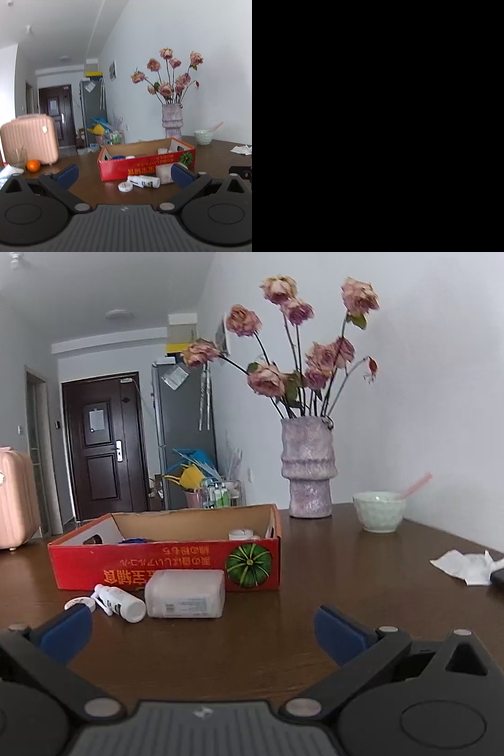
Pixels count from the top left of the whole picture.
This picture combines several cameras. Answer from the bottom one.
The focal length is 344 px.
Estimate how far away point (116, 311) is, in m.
3.411
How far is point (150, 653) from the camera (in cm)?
31.4
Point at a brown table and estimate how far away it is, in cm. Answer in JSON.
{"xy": [364, 599], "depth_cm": 37.3}
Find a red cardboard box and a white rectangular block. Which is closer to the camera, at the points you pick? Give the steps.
Red cardboard box: pixel (165, 564), depth ≈ 44.3 cm
White rectangular block: pixel (184, 593), depth ≈ 36.8 cm
Compare the depths: 36.8 < 44.3
Closer: white rectangular block
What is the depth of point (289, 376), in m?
0.708
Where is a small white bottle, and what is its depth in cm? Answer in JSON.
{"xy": [119, 603], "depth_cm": 37.9}
